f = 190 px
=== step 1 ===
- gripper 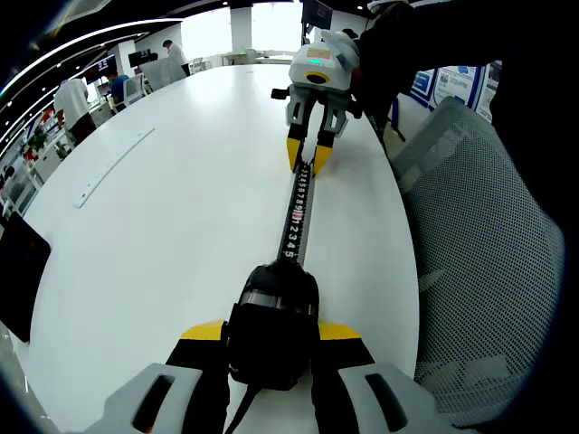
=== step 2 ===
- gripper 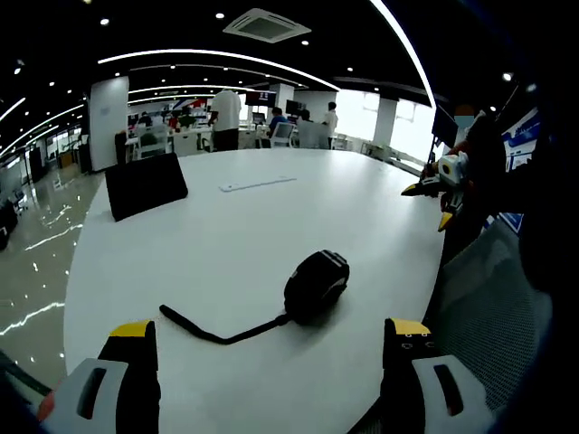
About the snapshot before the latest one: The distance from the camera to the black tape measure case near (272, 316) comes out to 0.08 m.
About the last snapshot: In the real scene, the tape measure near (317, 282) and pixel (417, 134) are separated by 5.83 m, point to point.
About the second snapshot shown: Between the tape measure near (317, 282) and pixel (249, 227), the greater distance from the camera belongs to pixel (249, 227).
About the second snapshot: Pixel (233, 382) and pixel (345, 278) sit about 0.18 m from each other.
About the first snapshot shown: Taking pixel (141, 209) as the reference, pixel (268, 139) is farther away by 0.10 m.
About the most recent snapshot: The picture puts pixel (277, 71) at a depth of 4.51 m.
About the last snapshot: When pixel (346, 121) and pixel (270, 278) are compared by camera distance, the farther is pixel (346, 121).
